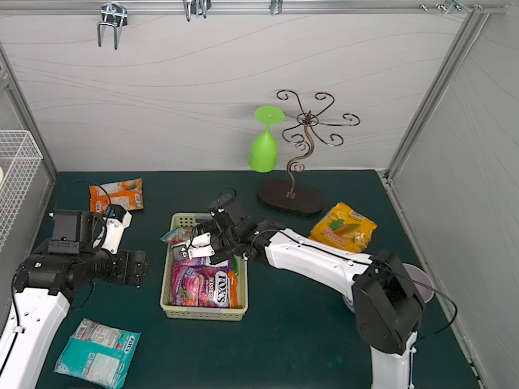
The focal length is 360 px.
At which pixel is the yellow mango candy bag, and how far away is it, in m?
(342, 226), 1.049 m
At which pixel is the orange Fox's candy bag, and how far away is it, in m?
(128, 193), 1.163 m
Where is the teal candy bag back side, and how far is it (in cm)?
(100, 353), 83.0 cm
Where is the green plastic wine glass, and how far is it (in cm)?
(262, 155), 97.9 cm
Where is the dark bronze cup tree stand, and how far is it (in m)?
(305, 129), 0.959 m
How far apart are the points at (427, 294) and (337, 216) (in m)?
0.30
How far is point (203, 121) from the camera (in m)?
1.12
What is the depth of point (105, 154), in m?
1.19
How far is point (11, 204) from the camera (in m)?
0.70
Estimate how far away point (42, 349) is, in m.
0.46
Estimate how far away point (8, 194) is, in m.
0.69
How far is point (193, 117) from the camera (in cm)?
111.5
